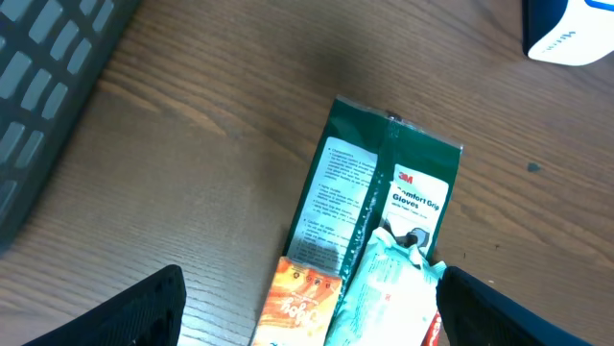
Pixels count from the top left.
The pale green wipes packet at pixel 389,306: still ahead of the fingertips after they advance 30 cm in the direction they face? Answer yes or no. no
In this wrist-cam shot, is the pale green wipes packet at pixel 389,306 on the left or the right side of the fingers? right
